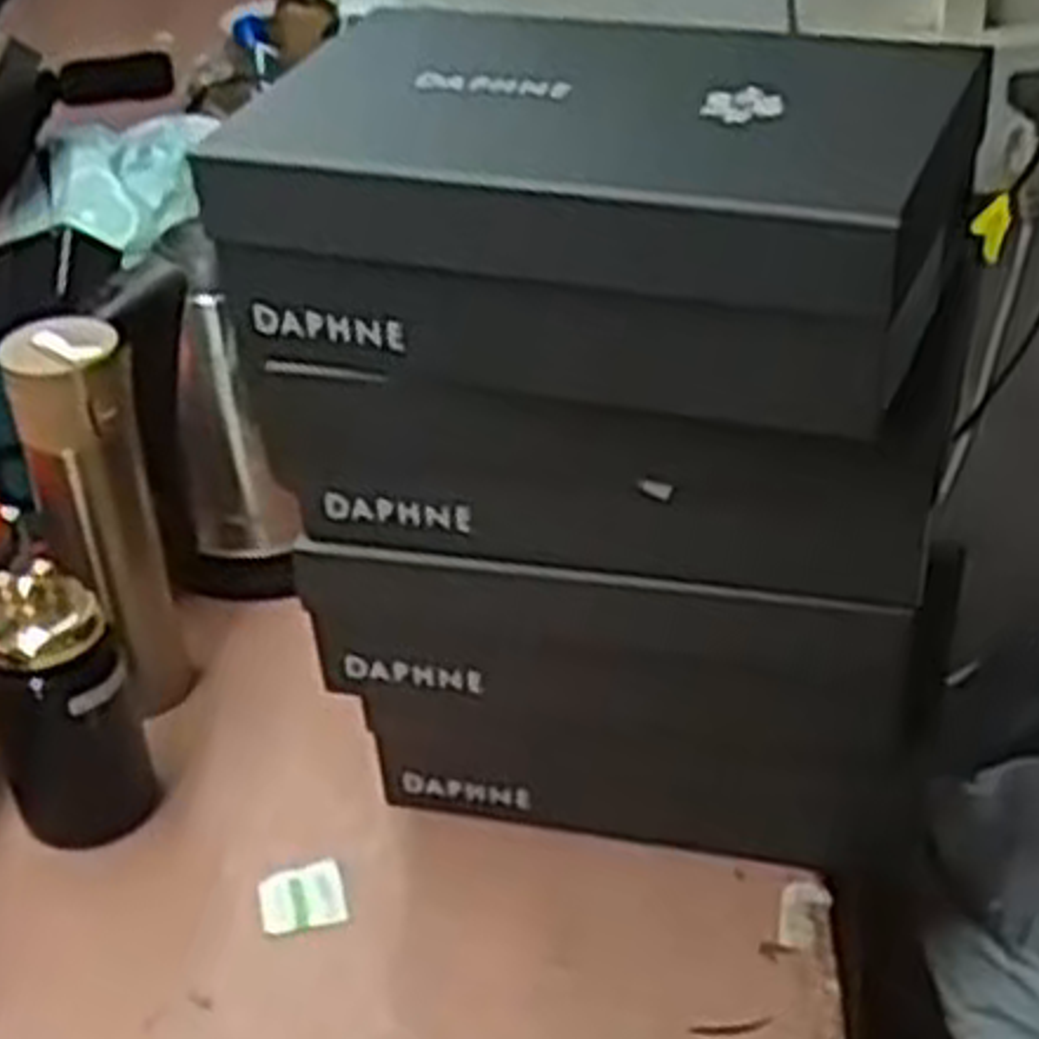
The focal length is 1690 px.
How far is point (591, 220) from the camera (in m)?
0.677
